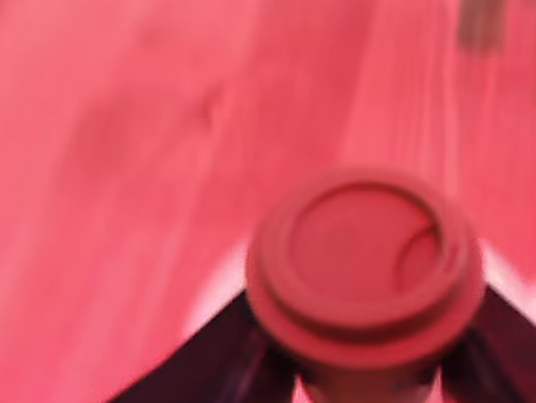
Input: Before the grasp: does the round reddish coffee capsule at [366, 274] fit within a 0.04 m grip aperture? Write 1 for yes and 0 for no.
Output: 1
